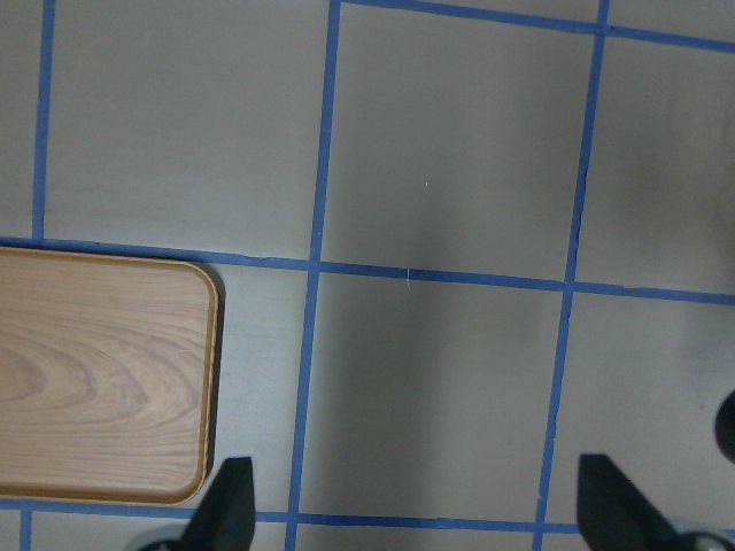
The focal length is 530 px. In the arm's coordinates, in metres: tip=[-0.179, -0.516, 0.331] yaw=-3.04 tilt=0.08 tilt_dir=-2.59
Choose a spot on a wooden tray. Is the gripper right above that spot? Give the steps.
Wooden tray: at (108, 338)
Where the gripper would land: (357, 314)
Offset right in the picture: about -0.224 m
Offset up in the picture: about -0.017 m
Picture right, in the arm's axes = (cos(yaw), sin(yaw)) = (cos(-3.04), sin(-3.04)) = (-0.995, -0.101)
Picture up, in the arm's axes = (-sin(yaw), cos(yaw)) = (0.101, -0.995)
Move = offset right * picture right + offset up * picture up = -0.224 * (-0.995, -0.101) + (-0.017) * (0.101, -0.995) = (0.221, 0.040) m
New position = tip + move = (-0.179, -0.516) + (0.221, 0.040) = (0.042, -0.476) m
Length of the move = sqrt(0.221^2 + 0.040^2) = 0.225 m
Lined up (within 0.02 m)? 0.225 >= 0.02, so no
